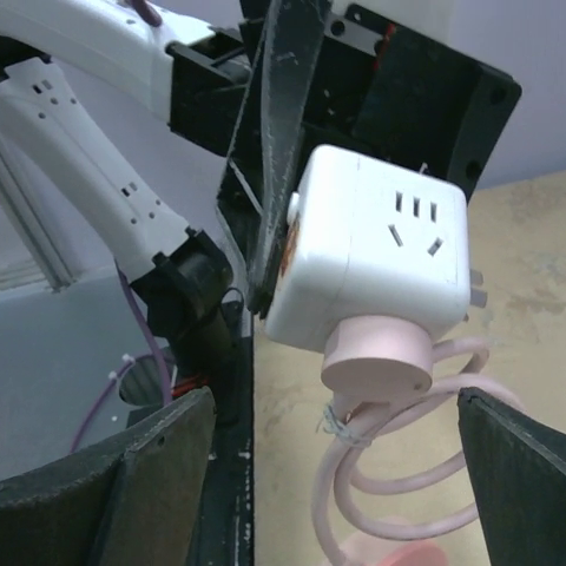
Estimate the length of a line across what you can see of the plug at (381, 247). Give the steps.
Real span: about 7.9 cm
Edges: (336, 389), (406, 169)
Apparent span = sqrt((406 - 336)^2 + (389 - 169)^2) = 231 px
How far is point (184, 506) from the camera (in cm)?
11.8
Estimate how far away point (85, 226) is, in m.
0.757
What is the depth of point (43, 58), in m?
0.420
